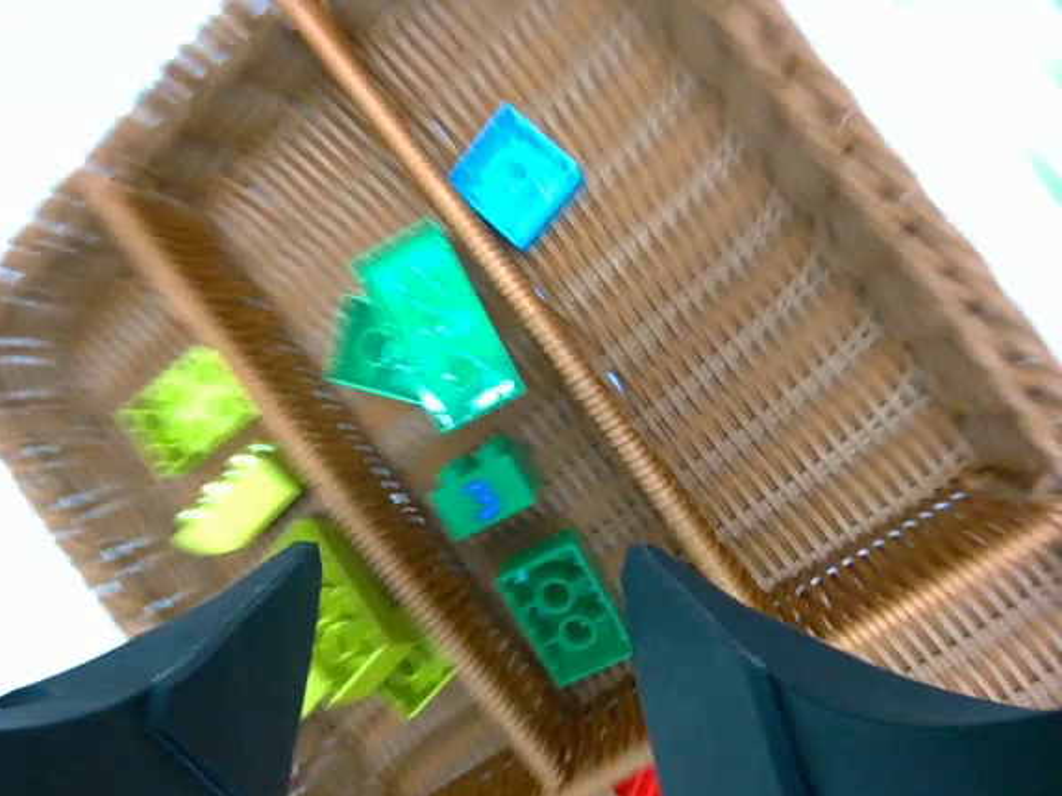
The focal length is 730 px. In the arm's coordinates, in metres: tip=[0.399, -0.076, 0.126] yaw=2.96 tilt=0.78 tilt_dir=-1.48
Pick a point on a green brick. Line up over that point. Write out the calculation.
Green brick: pixel (554, 591)
Spot straight below the gripper: (562, 474)
Offset right in the picture ≈ -0.001 m
Offset up in the picture ≈ -0.041 m
Picture right, in the arm's axes = (cos(yaw), sin(yaw)) = (cos(2.96), sin(2.96)) = (-0.984, 0.181)
Picture up, in the arm's axes = (-sin(yaw), cos(yaw)) = (-0.181, -0.984)
Move = offset right * picture right + offset up * picture up = -0.001 * (-0.984, 0.181) + (-0.041) * (-0.181, -0.984) = (0.008, 0.040) m
Goal = tip + move = (0.399, -0.076) + (0.008, 0.040) = (0.407, -0.036) m
Length of the move = sqrt(0.008^2 + 0.040^2) = 0.041 m
Lined up to begin with (within 0.02 m)? 0.041 >= 0.02, so no
